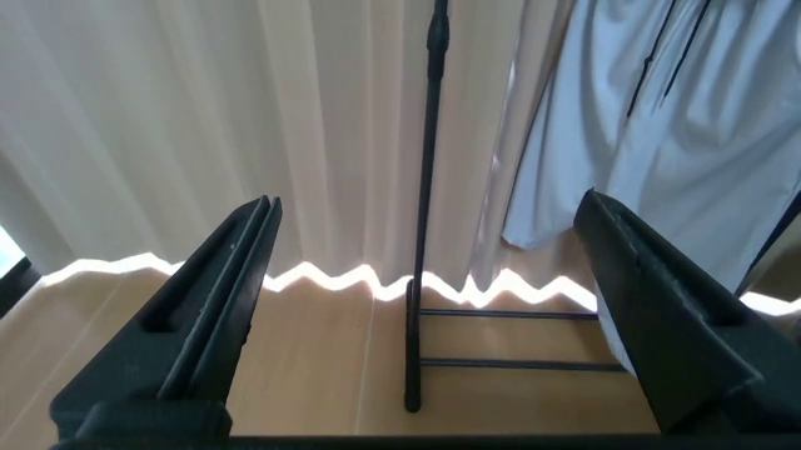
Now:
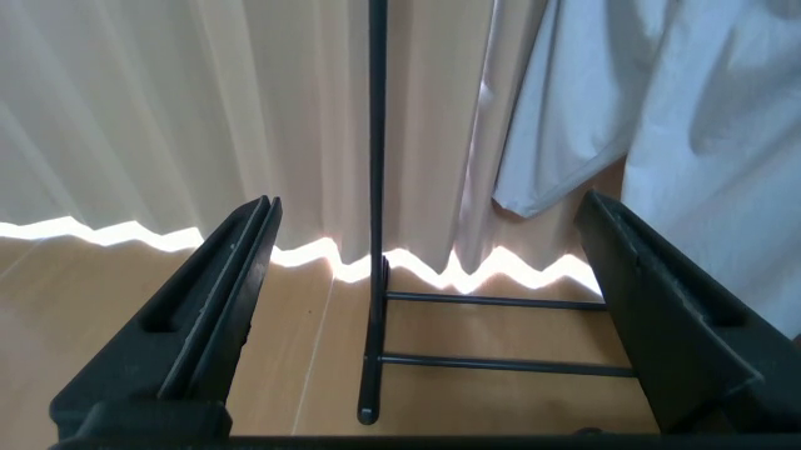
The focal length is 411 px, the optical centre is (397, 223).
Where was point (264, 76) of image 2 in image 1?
[331, 153]
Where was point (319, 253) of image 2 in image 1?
[360, 277]
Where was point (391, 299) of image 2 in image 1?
[422, 314]
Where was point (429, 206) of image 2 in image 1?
[452, 241]
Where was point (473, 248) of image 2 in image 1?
[486, 271]
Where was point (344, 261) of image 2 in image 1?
[383, 284]
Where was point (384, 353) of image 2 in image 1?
[421, 358]
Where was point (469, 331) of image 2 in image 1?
[486, 339]
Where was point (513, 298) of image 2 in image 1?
[518, 311]
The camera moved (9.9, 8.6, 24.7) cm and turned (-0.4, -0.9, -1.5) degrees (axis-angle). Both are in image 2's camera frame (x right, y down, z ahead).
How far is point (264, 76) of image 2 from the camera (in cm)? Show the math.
In image 1: (331, 153)
Lens distortion: small
Without the rotation = (331, 153) rotated by (0.4, 0.9, 1.5) degrees = (339, 149)
Parallax in x = 339 - 264 = 75 px
Pixels from centre = 339 - 397 = -58 px
Depth = (focal length × move right - pixels from centre × move ahead) / parallax = (411 × 9.9 - (-58) × 24.7) / 75 = (4068.9 - (-1432.6)) / 75 = 5501.5 / 75 = 73.4 cm
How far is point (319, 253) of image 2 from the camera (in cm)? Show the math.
In image 1: (360, 277)
Lens distortion: small
Without the rotation = (360, 277) rotated by (0.4, 0.9, 1.5) degrees = (365, 273)
Parallax in x = 365 - 319 = 46 px
Pixels from centre = 365 - 397 = -32 px
Depth = (focal length × move right - pixels from centre × move ahead) / parallax = (411 × 9.9 - (-32) × 24.7) / 46 = (4068.9 - (-790.4)) / 46 = 4859.3 / 46 = 105.6 cm
